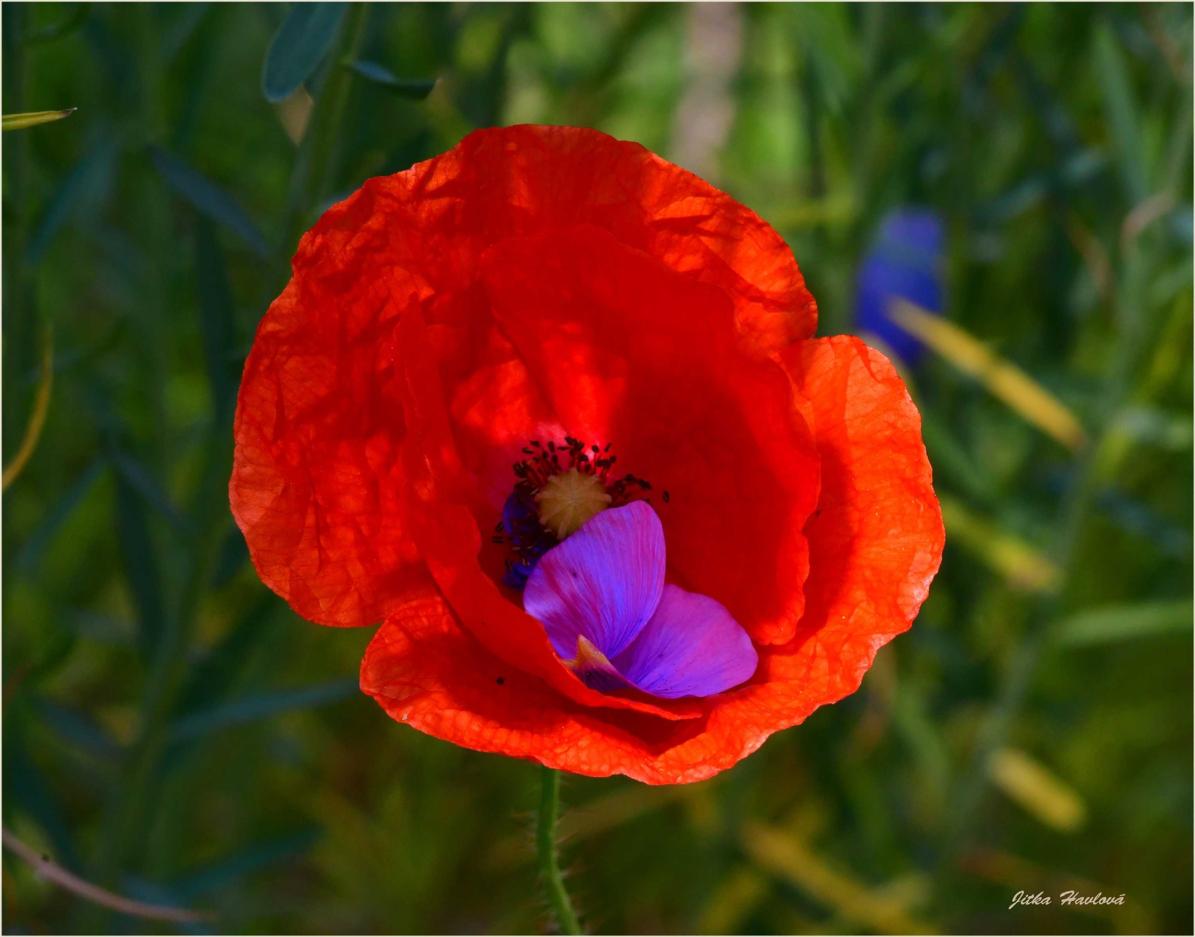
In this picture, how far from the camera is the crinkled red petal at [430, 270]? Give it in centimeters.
18.1 cm
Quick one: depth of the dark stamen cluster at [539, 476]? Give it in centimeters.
20.0 cm
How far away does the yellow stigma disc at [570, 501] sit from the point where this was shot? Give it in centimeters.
19.2 cm
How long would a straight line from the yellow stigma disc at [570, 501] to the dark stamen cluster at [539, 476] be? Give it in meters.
0.009 m
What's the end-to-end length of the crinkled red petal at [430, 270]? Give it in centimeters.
5.4 cm
